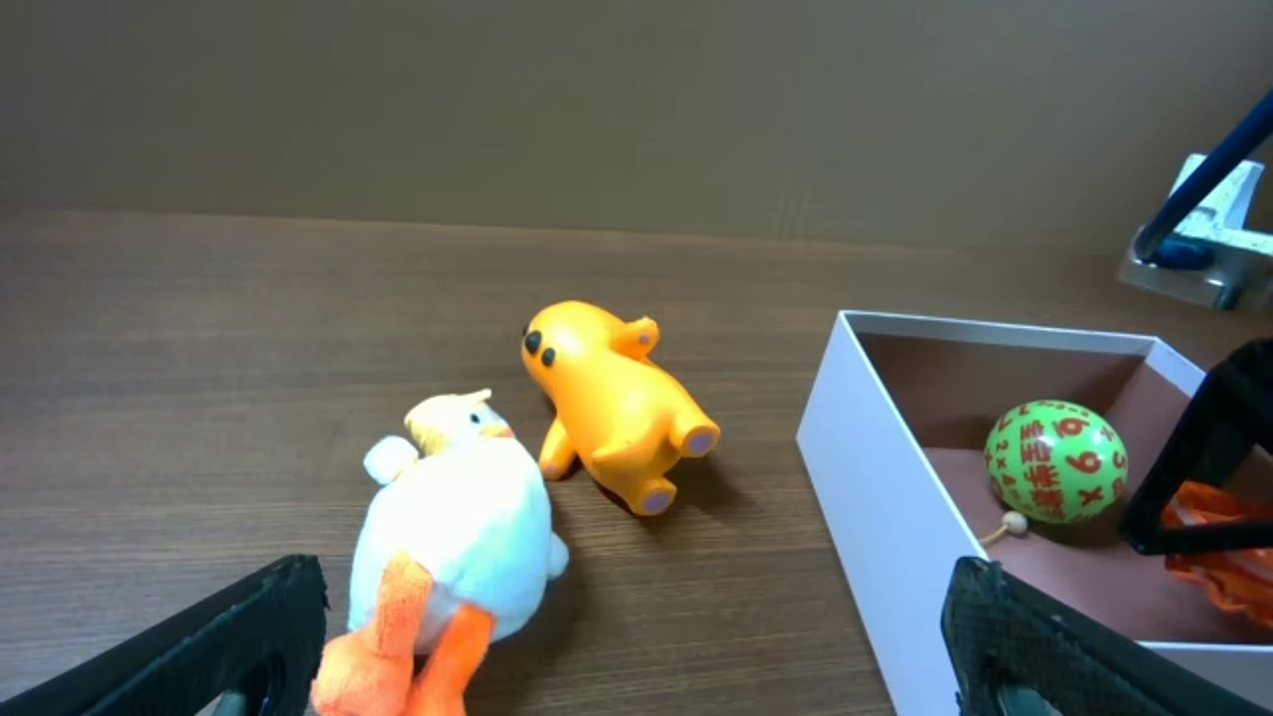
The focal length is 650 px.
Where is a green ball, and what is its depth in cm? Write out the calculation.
Position in the image: (1055, 446)
Edge pixels: (1056, 400), (1056, 522)
Size in the image = 522 - 400 = 122 px
Real size ≈ 6.3 cm
Depth = focal length × real size / size in the image = 650 × 6.3 / 122 = 33.6 cm
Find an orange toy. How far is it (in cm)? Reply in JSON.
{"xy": [629, 424], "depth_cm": 30.6}
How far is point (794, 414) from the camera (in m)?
0.417
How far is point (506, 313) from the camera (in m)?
0.480
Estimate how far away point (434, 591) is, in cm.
21.7
